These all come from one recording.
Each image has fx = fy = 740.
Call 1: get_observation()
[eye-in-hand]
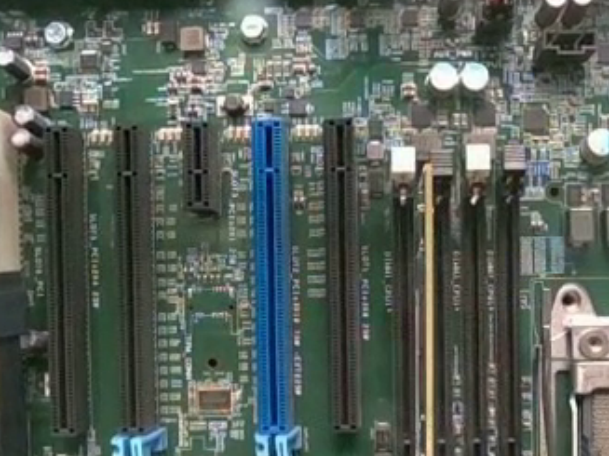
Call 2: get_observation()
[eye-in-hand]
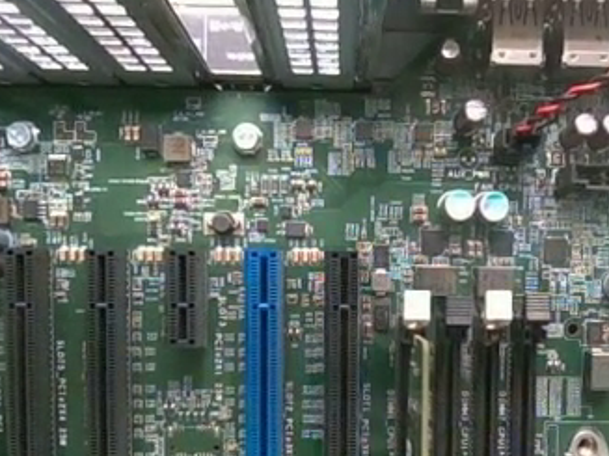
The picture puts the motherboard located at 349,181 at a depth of 0.201m.
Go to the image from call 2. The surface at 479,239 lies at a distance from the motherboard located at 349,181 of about 0.039m.
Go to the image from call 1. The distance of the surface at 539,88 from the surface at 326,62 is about 0.063m.
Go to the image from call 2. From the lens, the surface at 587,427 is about 0.191m away.
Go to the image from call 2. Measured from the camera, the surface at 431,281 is 0.193m away.
